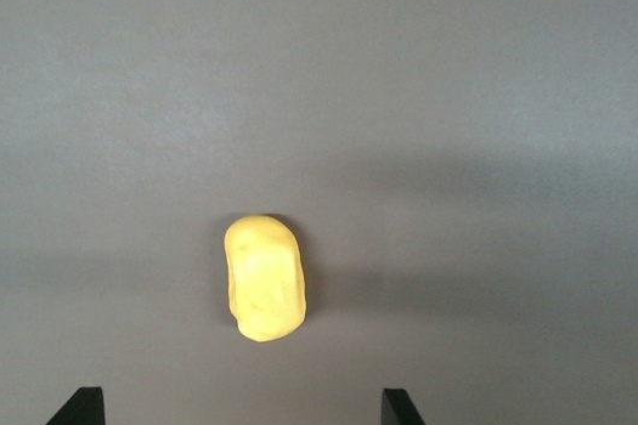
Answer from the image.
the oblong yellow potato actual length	3.4 in.
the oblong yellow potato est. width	1.9 in.
